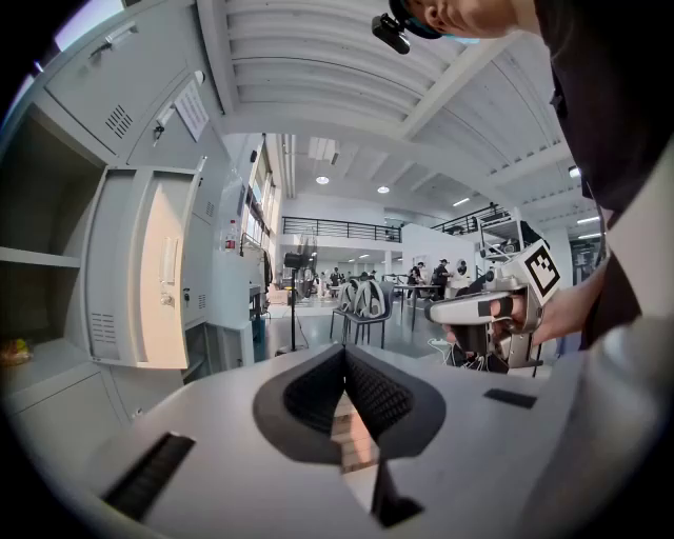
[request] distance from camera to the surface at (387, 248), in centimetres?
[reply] about 604.2 centimetres
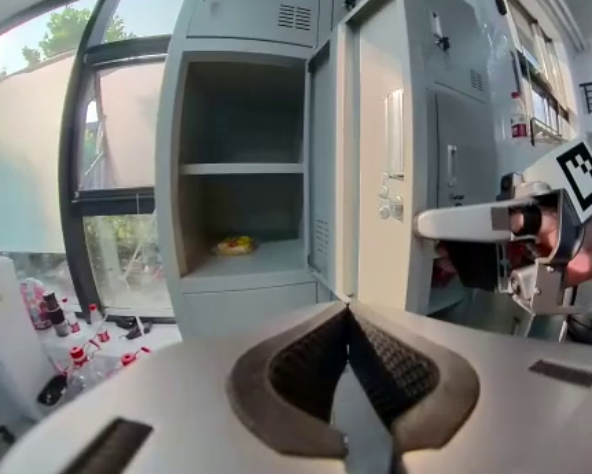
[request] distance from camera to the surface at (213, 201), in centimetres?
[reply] about 65.3 centimetres
